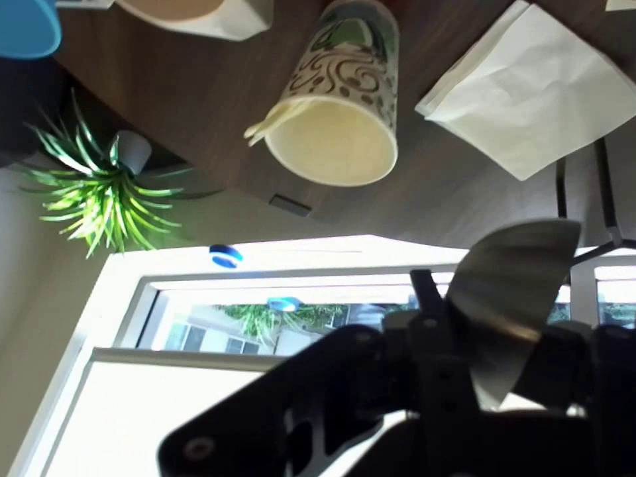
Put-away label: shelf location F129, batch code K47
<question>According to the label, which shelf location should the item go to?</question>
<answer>Shelf location F129</answer>
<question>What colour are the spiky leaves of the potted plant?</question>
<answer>The spiky leaves are green.</answer>
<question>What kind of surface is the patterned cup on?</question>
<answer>It is on a brown, wood-look tabletop.</answer>
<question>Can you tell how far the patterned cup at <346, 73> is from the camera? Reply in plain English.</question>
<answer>The depth is 0.29 m.</answer>
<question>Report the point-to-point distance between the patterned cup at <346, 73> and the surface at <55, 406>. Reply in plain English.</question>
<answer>Close to 1.35 m.</answer>
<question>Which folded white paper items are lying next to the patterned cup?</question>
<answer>Napkins</answer>
